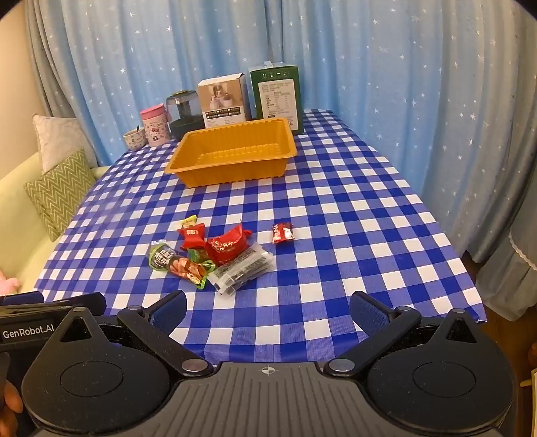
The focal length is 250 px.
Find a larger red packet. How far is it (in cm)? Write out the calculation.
Location: (228, 247)
Endpoints: (225, 233), (236, 257)
Size in pixels = √((236 - 225)² + (257 - 233)²) = 26 px
True size ≈ 3.7 cm
Distance = focal length · true size / size in pixels = 250 · 3.7 / 26 = 35.6 cm
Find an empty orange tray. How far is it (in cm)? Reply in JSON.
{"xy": [235, 175], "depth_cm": 50.9}
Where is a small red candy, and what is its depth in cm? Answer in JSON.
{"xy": [283, 233], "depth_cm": 37.6}
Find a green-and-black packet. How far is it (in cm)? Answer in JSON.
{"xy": [178, 264], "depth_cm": 33.9}
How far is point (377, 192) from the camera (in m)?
0.444
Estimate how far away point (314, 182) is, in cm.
49.4
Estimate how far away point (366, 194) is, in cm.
44.4
